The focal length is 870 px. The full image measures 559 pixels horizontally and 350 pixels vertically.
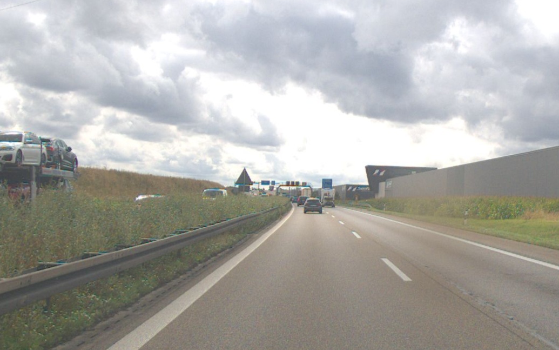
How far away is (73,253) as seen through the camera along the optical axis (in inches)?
419

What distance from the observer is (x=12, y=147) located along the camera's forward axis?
34923mm

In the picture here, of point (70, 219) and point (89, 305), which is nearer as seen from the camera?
point (89, 305)

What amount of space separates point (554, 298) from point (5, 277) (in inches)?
346

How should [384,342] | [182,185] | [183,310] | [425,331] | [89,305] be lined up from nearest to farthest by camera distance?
[384,342] → [425,331] → [89,305] → [183,310] → [182,185]

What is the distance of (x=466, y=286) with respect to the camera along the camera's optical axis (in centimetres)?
1543

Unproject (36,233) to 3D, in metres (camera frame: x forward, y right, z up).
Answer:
(13.04, -3.56, -0.82)

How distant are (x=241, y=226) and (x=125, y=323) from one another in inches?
882

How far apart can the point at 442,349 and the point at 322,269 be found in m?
10.2

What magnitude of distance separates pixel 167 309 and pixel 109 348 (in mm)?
3084

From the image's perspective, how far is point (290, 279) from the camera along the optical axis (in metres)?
16.4

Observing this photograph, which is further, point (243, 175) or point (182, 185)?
point (243, 175)

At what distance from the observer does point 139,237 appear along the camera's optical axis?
16.2 meters

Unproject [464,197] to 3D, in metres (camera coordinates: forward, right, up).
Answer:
(78.52, 16.83, -1.97)

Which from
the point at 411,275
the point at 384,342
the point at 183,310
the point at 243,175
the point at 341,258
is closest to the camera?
the point at 384,342

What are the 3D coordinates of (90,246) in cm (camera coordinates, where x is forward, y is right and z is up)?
(1281, -273, -99)

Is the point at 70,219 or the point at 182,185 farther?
the point at 182,185

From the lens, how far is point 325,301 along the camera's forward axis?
517 inches

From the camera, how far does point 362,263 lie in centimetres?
2083

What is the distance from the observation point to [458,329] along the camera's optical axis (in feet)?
33.7

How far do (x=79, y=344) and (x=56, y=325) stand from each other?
0.30 metres

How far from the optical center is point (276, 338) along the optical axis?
9.62m

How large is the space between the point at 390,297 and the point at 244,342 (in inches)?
181
